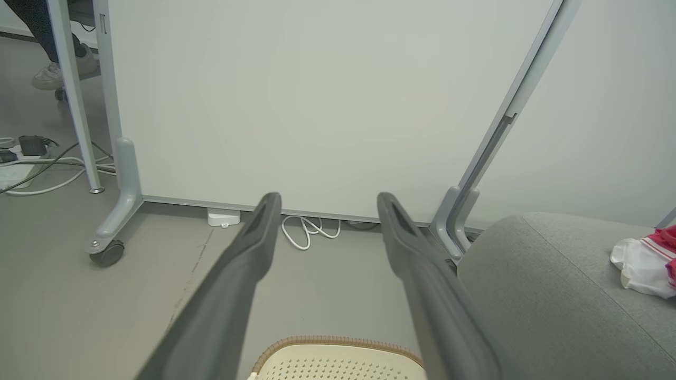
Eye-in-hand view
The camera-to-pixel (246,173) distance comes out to 71cm.
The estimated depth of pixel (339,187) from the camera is 78cm.
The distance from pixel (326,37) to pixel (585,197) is 111cm.
